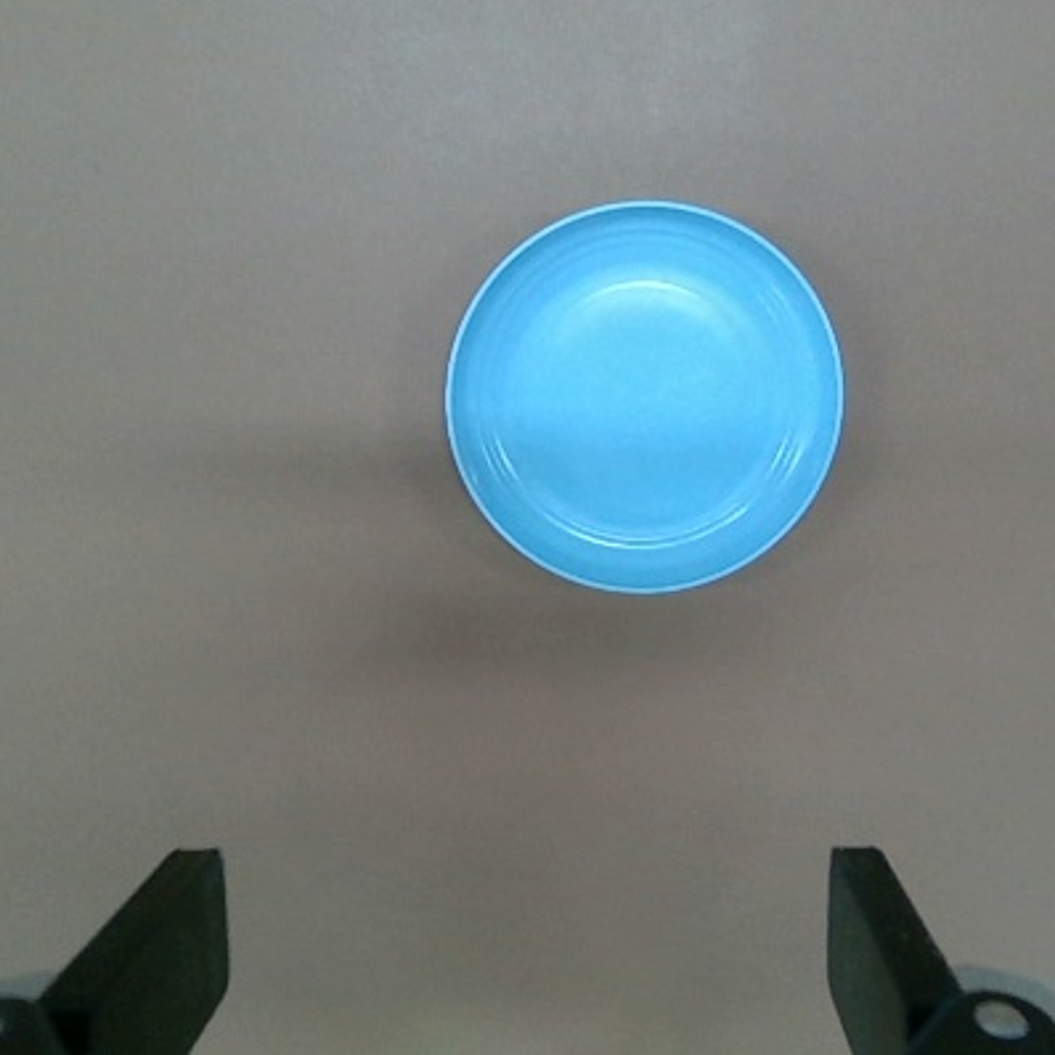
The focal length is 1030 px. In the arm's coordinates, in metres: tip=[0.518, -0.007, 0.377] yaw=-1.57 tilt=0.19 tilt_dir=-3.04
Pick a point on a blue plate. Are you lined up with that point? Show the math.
Blue plate: pixel (648, 377)
Spot straight below the gripper: (558, 401)
Offset right in the image ≈ 0.046 m
Offset up in the image ≈ 0.011 m
Image right, in the arm's axes = (cos(yaw), sin(yaw)) = (cos(-1.57), sin(-1.57)) = (0.001, -1.000)
Image up, in the arm's axes = (-sin(yaw), cos(yaw)) = (1.000, 0.001)
Move = offset right × image right + offset up × image up = 0.046 × (0.001, -1.000) + 0.011 × (1.000, 0.001) = (0.011, -0.046) m
New position = tip + move = (0.518, -0.007) + (0.011, -0.046) = (0.529, -0.053) m
Distance to move = √(0.011² + (-0.046)²) = 0.047 m
Lined up (within 0.02 m)? 0.047 ≥ 0.02, so no
